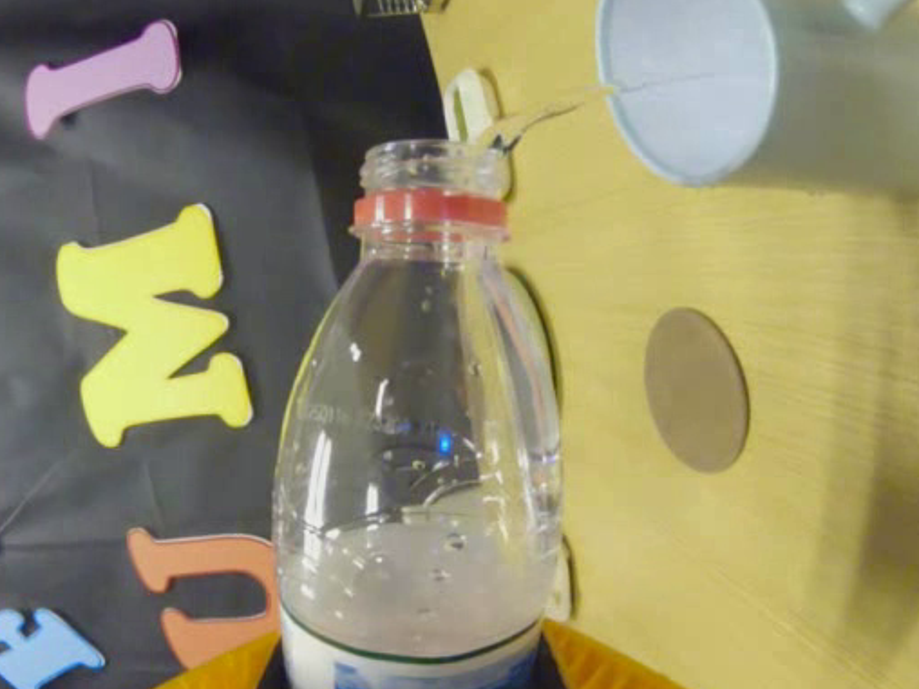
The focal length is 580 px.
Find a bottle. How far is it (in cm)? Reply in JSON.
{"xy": [415, 521], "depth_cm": 9.5}
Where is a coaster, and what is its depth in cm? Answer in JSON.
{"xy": [695, 389], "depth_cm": 34.1}
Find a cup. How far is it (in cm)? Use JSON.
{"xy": [784, 73], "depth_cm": 9.4}
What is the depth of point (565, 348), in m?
0.53
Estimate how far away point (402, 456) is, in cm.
9.5
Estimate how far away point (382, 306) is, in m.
0.10
